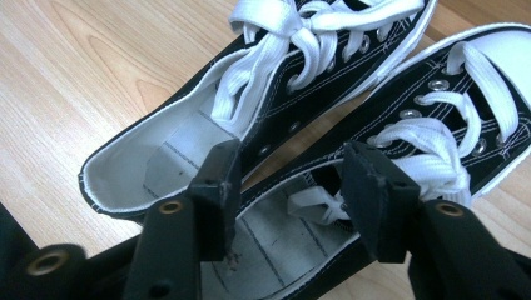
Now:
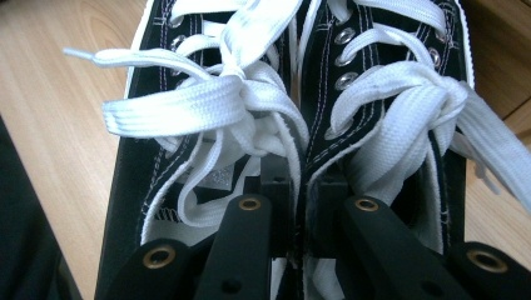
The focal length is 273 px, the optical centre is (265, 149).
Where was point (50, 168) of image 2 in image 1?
[18, 175]
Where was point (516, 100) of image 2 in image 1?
out of view
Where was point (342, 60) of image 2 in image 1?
moved
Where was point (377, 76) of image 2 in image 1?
moved
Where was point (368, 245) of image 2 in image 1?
on the gripper
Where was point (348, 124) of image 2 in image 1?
moved
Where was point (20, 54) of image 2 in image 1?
out of view
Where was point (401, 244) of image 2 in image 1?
on the gripper
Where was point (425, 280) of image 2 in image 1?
on the gripper
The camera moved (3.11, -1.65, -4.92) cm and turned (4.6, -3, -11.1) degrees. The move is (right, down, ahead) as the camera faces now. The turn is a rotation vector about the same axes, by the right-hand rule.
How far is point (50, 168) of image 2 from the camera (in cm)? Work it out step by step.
In image 1: (18, 175)
Lens distortion: small
With the camera's turn undone = (18, 175) rotated by (-4.6, 3, 11.1) degrees = (40, 151)
Disparity in y = 151 − 168 = -17 px
Pixels from centre = 151 − 149 = 2 px
Depth = (focal length × move down − pixels from centre × move ahead) / disparity = (273 × (-1.65) − 2 × (-4.92)) / (-17) = (-450.45 − (-9.84)) / (-17) = -440.61 / (-17) = 25.9 cm
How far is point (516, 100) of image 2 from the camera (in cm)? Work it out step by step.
In image 1: out of view, so can't triangulate
Estimated depth ≈ 25.5 cm
